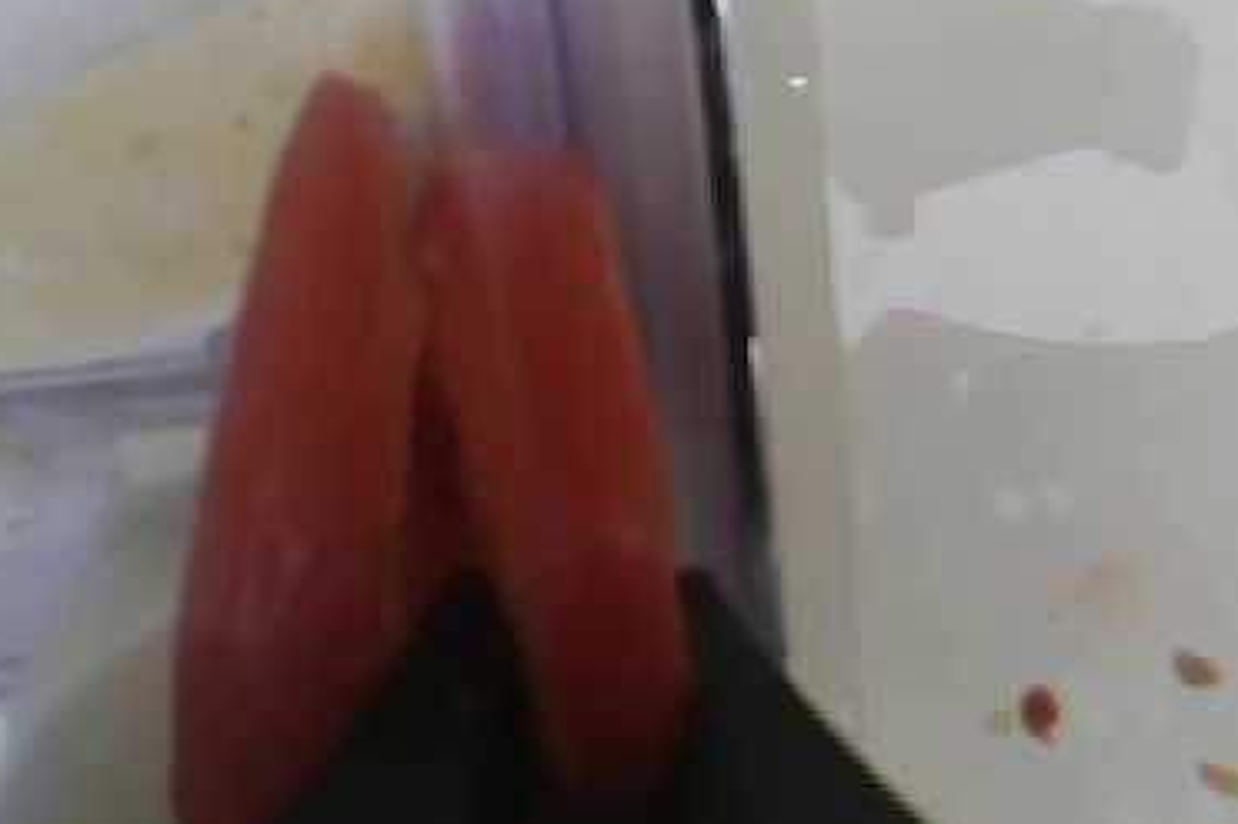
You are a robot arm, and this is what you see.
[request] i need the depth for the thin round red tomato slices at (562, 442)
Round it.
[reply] It's roughly 9 centimetres from the lens.
